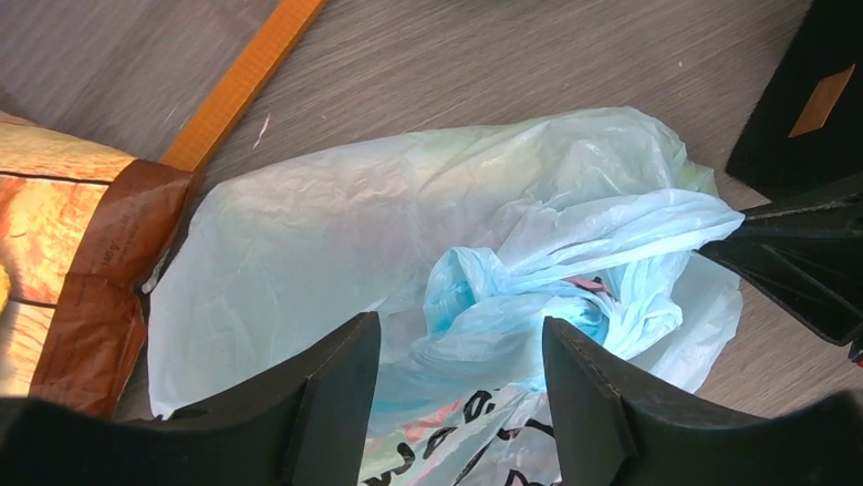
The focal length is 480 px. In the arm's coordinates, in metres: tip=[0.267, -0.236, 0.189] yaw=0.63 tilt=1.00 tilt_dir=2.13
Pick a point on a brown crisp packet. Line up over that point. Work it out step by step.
Brown crisp packet: pixel (94, 204)
Spot straight below the gripper: (451, 325)
Error right in the image ~ -0.164 m
Error up in the image ~ 0.057 m
Image right, in the arm's axes = (cos(yaw), sin(yaw)) = (cos(0.63), sin(0.63)) = (0.808, 0.589)
Image up, in the arm's axes = (-sin(yaw), cos(yaw)) = (-0.589, 0.808)
Move = error right * image right + error up * image up = -0.164 * (0.808, 0.589) + 0.057 * (-0.589, 0.808) = (-0.166, -0.051) m
New position = tip + move = (0.267, -0.236) + (-0.166, -0.051) = (0.101, -0.287) m
Distance to move = sqrt((-0.166)**2 + (-0.051)**2) = 0.174 m
Lined up to begin with (within 0.02 m)? 0.174 >= 0.02, so no
